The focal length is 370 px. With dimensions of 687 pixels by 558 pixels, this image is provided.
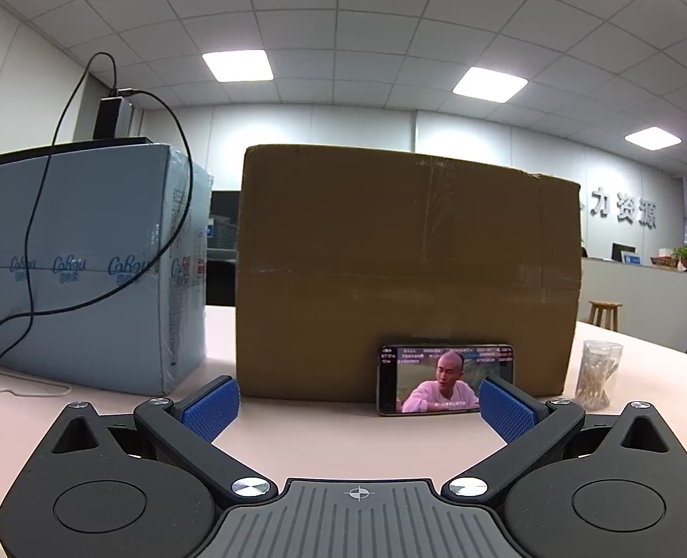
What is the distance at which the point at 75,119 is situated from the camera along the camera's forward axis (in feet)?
8.616

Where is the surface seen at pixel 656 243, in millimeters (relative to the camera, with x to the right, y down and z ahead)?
(4653, -573, 4053)

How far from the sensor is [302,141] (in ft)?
13.243

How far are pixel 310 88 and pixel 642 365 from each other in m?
3.876

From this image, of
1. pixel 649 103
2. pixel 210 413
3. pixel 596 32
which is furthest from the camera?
pixel 649 103

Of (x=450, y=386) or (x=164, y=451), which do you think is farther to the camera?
(x=450, y=386)

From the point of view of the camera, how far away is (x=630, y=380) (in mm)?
453

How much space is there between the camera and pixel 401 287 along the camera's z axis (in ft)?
1.300

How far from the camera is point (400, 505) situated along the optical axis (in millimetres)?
51

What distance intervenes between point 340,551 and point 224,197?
4000mm

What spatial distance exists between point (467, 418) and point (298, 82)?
3.817 metres

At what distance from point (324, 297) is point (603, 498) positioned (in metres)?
0.355

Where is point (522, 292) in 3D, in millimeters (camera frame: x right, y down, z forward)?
(211, 15, 403)

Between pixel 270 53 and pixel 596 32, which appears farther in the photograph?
pixel 270 53

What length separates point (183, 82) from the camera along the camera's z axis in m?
3.274

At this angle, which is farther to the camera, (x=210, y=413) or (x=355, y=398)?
(x=355, y=398)

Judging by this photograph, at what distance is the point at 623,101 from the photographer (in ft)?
8.569

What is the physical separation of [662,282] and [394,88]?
3.263 meters

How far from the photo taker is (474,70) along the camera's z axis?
9.299 ft

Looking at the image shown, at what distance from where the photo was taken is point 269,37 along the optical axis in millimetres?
2561

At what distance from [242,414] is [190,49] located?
3.385 metres

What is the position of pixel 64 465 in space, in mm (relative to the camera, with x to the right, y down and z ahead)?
(-60, 38, 54)

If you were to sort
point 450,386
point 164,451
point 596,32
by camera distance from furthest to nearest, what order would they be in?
point 596,32, point 450,386, point 164,451
